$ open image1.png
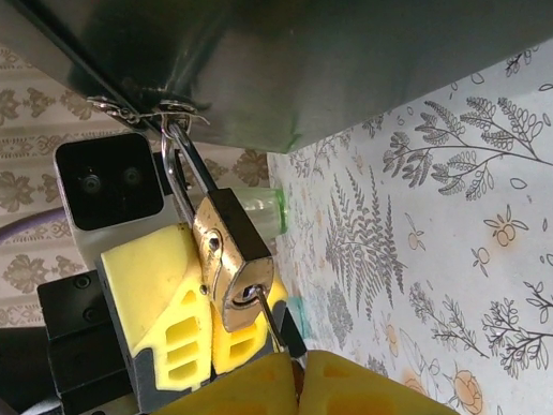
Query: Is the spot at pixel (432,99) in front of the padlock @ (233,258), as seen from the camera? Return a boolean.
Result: false
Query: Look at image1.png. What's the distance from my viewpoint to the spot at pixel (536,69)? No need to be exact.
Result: 0.11m
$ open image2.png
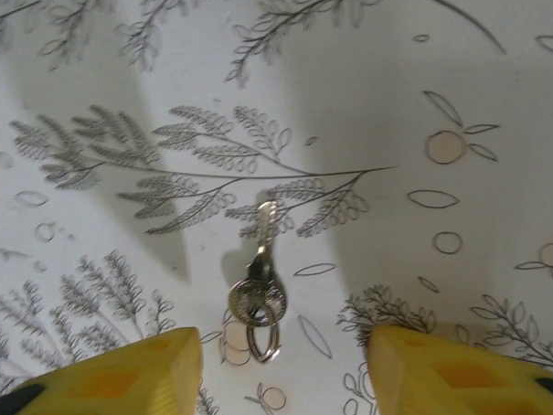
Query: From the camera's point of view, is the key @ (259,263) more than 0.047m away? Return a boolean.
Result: true
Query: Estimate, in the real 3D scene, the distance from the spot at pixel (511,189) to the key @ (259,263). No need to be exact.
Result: 0.06m
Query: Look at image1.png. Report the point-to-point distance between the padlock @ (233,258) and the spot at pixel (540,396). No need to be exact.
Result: 0.10m
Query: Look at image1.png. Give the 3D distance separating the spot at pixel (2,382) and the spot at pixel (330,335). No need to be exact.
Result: 0.25m
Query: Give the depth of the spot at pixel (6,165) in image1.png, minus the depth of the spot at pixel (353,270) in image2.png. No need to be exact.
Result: 0.61m
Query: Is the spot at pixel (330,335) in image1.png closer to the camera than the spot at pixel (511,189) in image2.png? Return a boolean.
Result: false
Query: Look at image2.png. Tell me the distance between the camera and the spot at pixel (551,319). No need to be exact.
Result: 0.08m
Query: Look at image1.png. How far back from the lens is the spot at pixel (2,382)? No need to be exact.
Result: 0.20m
